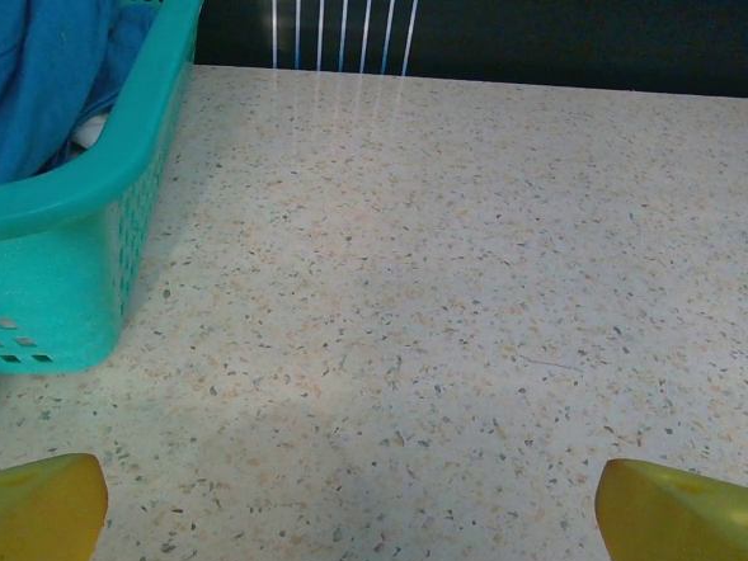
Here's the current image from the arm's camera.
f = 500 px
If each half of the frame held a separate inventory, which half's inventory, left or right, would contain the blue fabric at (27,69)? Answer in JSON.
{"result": "left"}
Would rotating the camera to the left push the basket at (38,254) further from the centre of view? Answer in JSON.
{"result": "no"}
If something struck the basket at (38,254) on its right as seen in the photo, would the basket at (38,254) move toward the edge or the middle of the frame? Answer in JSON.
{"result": "the edge"}
